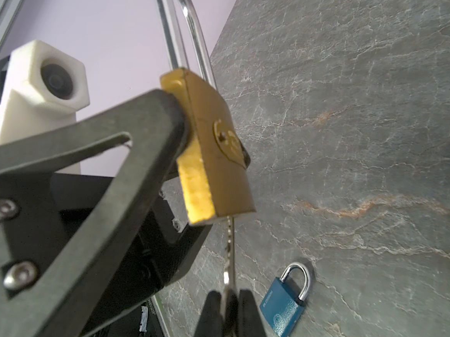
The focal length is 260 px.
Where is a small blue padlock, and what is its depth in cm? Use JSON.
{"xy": [281, 306], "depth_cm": 24.6}
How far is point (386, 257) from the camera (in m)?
0.207
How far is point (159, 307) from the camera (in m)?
0.424
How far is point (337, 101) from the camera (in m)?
0.298
